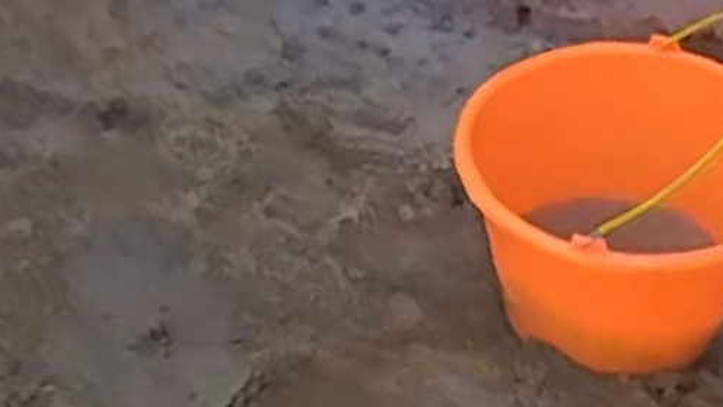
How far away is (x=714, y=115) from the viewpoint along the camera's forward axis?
42.46 inches

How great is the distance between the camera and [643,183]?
42.75 inches

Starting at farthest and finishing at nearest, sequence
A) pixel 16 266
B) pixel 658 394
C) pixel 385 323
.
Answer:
pixel 16 266
pixel 385 323
pixel 658 394

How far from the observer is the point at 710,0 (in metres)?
1.12

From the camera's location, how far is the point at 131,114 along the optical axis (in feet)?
4.59

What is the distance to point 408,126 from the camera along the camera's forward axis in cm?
130.3

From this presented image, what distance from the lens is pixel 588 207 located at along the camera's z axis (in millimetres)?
1084

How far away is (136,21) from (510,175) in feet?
2.02

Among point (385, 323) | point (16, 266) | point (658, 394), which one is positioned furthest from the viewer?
point (16, 266)

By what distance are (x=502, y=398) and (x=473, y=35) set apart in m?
0.44

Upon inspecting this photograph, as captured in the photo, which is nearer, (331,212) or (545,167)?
(545,167)

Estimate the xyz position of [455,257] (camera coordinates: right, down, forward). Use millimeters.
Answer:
(96, 55, 1171)

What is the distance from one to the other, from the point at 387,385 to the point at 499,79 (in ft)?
0.99

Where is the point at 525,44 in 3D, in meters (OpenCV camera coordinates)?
(0.183, -0.178, 1.275)

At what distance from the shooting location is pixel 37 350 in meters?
1.10

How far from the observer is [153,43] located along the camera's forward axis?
57.09 inches

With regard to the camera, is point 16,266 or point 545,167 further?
point 16,266

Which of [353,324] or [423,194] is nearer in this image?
[353,324]

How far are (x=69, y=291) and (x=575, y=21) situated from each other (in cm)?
59.7

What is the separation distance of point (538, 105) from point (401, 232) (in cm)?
23.1

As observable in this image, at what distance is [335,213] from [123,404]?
345 millimetres

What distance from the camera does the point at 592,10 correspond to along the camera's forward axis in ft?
3.94

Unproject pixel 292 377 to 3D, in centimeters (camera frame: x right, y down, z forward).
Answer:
(-6.1, 15.3, 101.4)
